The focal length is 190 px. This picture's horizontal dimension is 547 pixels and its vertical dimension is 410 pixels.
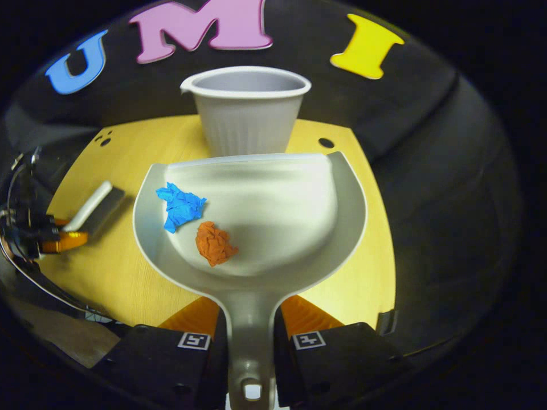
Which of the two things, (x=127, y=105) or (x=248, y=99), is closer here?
(x=248, y=99)

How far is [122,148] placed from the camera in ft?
1.373

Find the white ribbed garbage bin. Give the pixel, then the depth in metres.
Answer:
(248, 114), 0.234 metres

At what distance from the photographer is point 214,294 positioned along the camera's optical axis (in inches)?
4.23

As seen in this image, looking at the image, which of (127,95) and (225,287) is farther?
(127,95)

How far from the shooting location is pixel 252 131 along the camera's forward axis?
10.43 inches

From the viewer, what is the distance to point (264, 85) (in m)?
0.335

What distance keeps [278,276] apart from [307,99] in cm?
53.7

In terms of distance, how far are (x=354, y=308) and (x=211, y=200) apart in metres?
0.340

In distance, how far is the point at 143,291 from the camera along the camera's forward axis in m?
0.237

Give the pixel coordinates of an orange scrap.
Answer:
(213, 243)

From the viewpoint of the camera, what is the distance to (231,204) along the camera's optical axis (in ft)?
0.582

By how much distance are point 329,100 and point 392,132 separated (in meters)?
0.250

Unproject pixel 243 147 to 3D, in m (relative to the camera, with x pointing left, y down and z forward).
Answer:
(0.050, -0.111, 0.294)

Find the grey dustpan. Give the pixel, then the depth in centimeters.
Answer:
[282,216], 17.5 centimeters

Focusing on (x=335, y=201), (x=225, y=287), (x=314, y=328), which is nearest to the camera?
(x=314, y=328)

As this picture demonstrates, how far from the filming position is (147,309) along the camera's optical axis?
0.726ft

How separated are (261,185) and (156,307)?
30.4 cm

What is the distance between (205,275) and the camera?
140mm

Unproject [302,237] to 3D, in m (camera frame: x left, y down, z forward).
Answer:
(-0.027, 0.034, 0.167)

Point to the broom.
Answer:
(94, 205)

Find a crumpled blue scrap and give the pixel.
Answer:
(181, 206)
